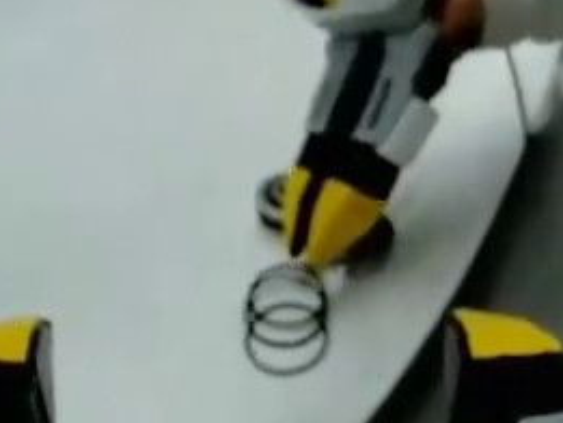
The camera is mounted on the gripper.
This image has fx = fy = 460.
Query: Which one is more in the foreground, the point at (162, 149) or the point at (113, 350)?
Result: In the depth comparison of the point at (162, 149) and the point at (113, 350), the closer one is the point at (113, 350).
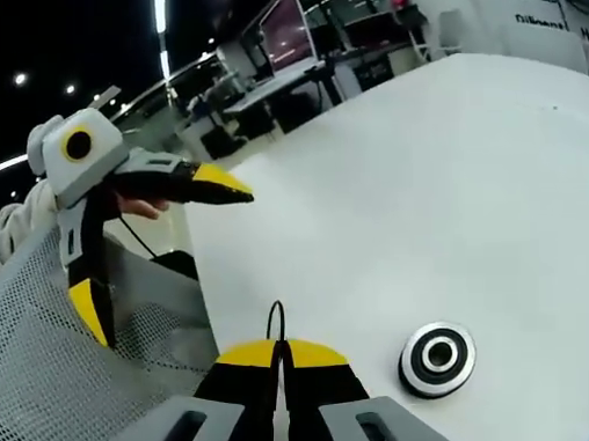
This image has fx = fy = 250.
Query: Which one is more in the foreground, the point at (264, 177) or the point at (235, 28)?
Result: In the depth comparison of the point at (264, 177) and the point at (235, 28), the closer one is the point at (264, 177).
